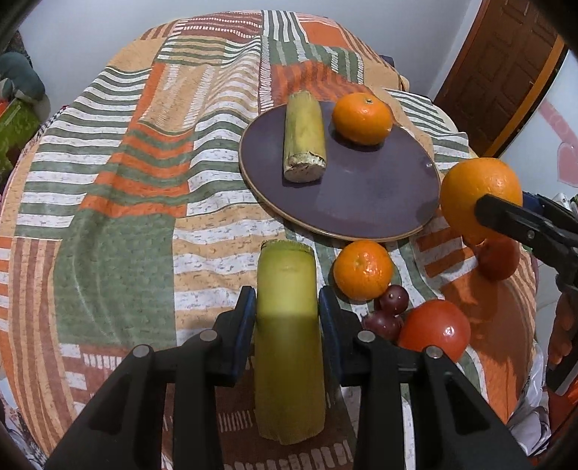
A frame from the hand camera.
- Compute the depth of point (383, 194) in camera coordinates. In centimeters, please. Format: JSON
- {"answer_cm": 19.0}
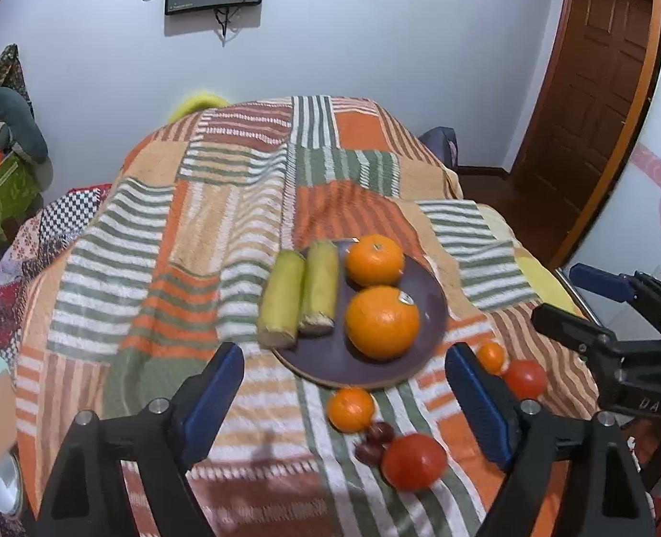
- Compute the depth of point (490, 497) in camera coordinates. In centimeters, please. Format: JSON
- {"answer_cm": 14.9}
